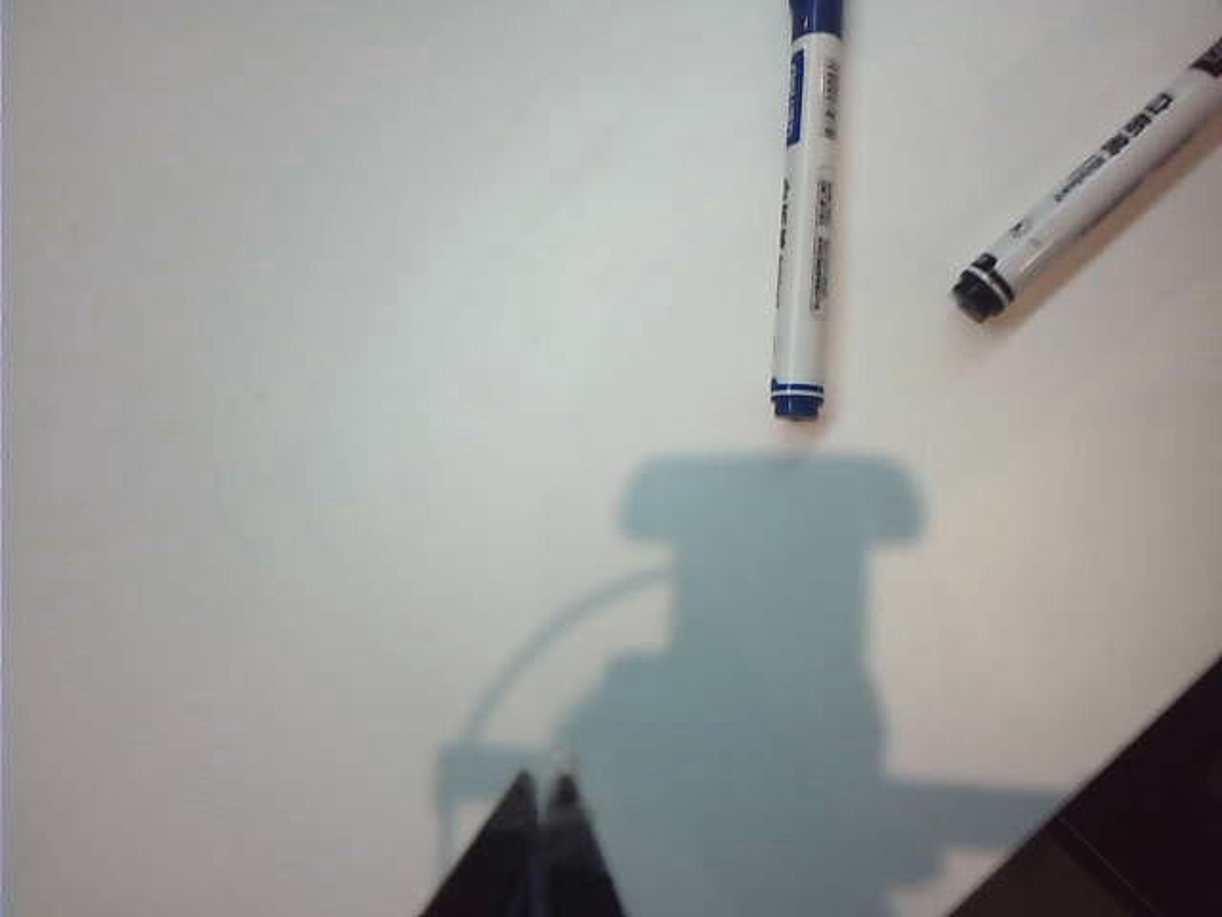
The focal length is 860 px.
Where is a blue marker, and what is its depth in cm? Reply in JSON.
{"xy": [804, 285], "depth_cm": 25.2}
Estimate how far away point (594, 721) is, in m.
0.27
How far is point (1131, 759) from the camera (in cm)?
22.7
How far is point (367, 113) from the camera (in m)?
0.32
